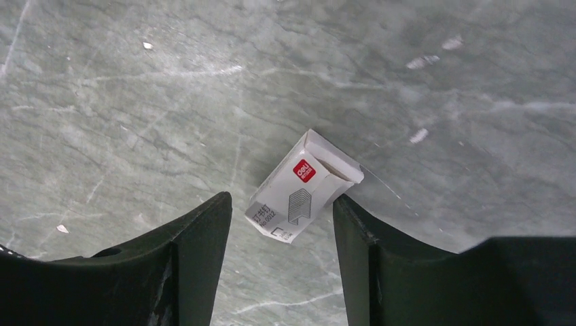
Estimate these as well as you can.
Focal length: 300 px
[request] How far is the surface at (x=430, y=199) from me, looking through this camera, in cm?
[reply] about 14 cm
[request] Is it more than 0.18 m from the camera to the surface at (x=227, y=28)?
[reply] nope
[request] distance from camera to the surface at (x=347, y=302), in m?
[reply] about 0.11 m
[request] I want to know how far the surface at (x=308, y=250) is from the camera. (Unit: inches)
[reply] about 7 in
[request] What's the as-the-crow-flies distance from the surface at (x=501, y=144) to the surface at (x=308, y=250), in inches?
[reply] about 5 in
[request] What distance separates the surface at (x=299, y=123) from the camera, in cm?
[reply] about 14 cm
